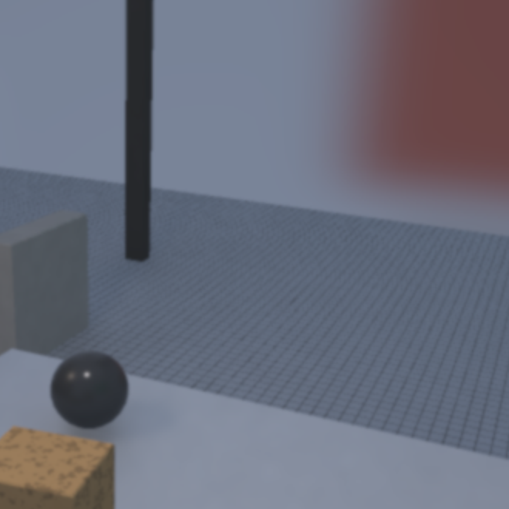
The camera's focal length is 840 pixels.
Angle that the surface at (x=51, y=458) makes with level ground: 0 deg
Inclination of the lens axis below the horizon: 17 deg
